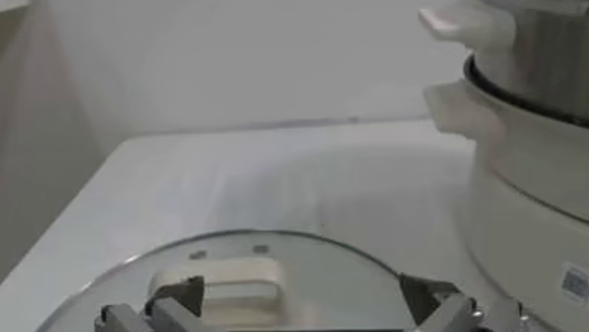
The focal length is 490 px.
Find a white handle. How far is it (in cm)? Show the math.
Position in the image: (468, 21)
Opposite edges: (423, 24), (515, 24)
Span in the image = 515 − 423 = 92 px
True span ≈ 5.3 cm
Depth = focal length × true span / span in the image = 490 × 5.3 / 92 = 28.2 cm
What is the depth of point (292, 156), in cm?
60.7
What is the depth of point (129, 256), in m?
0.441
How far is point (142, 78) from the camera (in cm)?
68.1
